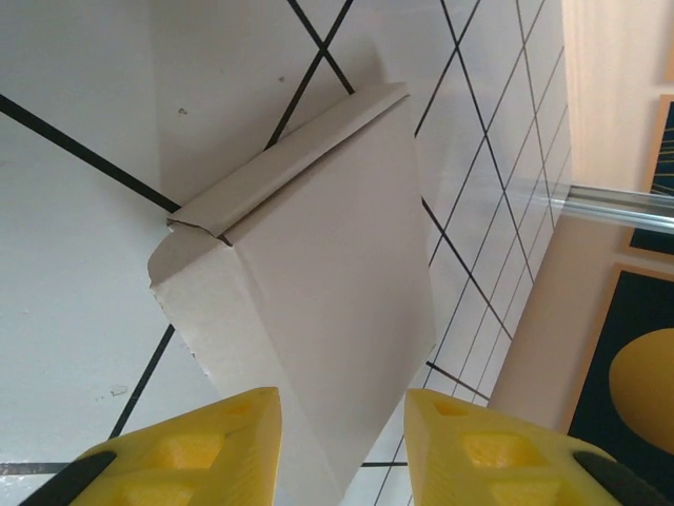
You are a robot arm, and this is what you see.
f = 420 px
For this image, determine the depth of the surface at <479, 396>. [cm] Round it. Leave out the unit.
59
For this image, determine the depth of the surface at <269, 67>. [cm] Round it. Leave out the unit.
17
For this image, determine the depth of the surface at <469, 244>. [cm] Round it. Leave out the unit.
40
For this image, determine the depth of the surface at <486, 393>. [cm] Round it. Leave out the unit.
62
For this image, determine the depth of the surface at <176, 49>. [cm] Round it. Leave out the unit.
14
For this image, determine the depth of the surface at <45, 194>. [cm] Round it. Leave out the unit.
12
